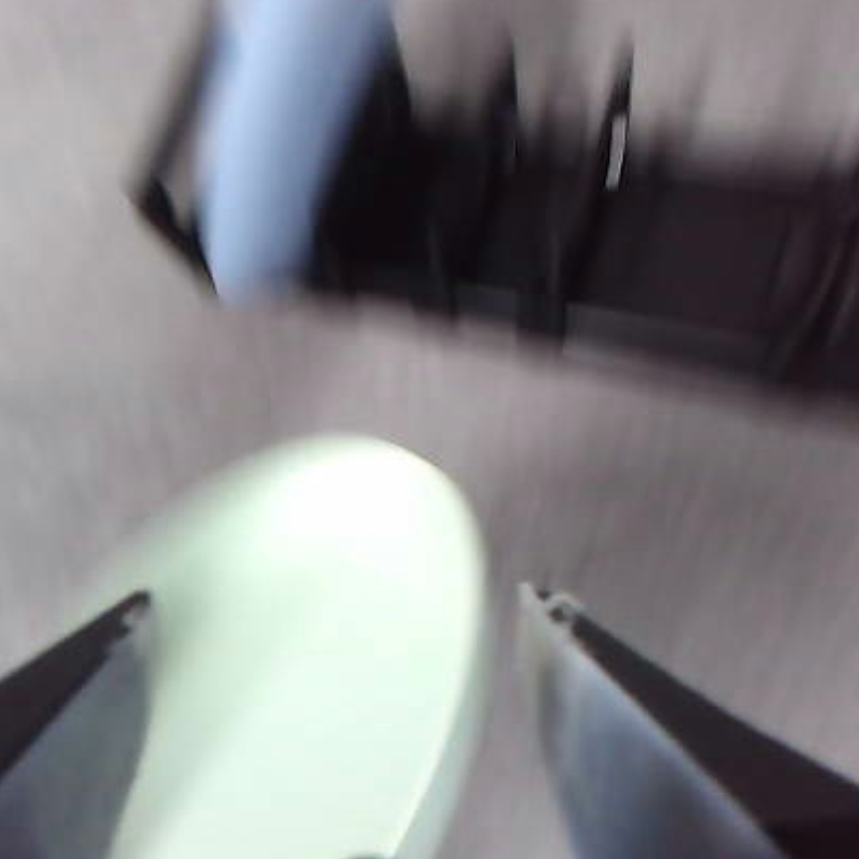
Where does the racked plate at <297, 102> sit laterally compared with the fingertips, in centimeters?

2.2 centimeters left

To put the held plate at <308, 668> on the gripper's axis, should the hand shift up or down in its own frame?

Down

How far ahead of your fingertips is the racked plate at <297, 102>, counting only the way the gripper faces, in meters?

Roughly 0.273 meters

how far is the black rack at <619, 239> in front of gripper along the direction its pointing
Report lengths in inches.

Roughly 14.1 inches

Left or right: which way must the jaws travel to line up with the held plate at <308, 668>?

Left

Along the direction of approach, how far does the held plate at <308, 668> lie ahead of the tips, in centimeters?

Roughly 13.2 centimeters

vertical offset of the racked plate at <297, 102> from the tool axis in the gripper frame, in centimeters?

5.5 centimeters up

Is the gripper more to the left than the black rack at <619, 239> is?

Yes

